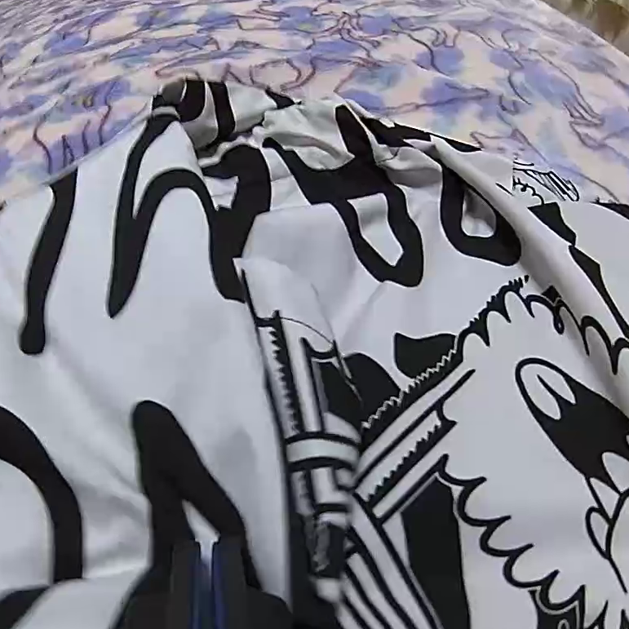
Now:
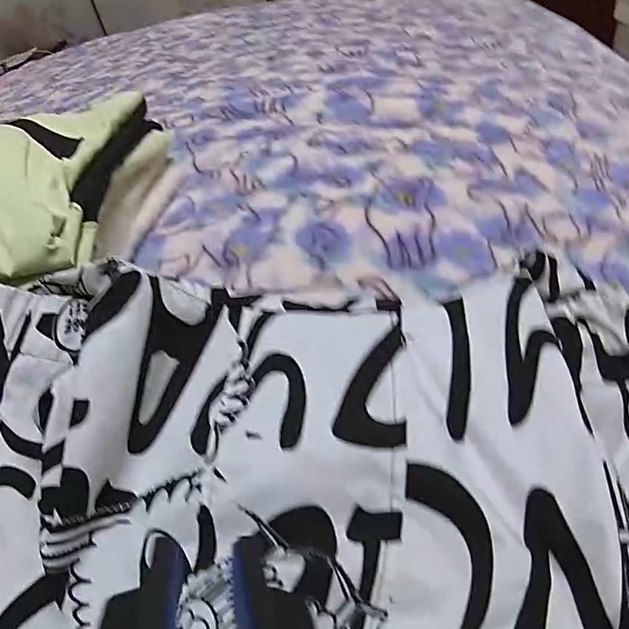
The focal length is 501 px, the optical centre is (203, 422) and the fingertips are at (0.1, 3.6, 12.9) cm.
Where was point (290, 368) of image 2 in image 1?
out of view
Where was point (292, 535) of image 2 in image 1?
out of view
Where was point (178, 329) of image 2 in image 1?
out of view
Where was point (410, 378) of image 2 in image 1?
out of view
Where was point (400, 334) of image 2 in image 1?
out of view
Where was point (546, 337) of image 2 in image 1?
[177, 178]
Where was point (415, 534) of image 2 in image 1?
out of view
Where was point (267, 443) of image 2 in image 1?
out of view
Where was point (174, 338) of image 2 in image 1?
out of view
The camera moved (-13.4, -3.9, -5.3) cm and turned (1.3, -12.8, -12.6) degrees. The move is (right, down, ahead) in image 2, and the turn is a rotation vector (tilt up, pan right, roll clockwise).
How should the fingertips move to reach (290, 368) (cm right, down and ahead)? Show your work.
Same point in image 1: out of view, so can't triangulate
Estimated depth ≈ 26.1 cm
Right of the camera = (x − centre x) × depth ÷ focal length = (290 − 203) × 26.1 ÷ 501 = 4.5 cm
Down from the camera = (y − centre y) × depth ÷ focal length = (368 − 422) × 26.1 ÷ 501 = -2.8 cm
Offset = (right, down, depth) − fingertips = (4.5, -2.8, 26.1) − (0.1, 3.6, 12.9) = (4.4, -6.4, 13.2) cm
Between the fingers? no
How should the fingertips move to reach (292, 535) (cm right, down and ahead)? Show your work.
Same point in image 1: out of view, so can't triangulate
Estimated depth ≈ 22.2 cm
Right of the camera = (x − centre x) × depth ÷ focal length = (292 − 203) × 22.2 ÷ 501 = 3.9 cm
Down from the camera = (y − centre y) × depth ÷ focal length = (535 − 422) × 22.2 ÷ 501 = 5.0 cm
Offset = (right, down, depth) − fingertips = (3.9, 5.0, 22.2) − (0.1, 3.6, 12.9) = (3.8, 1.4, 9.3) cm
Between the fingers? no
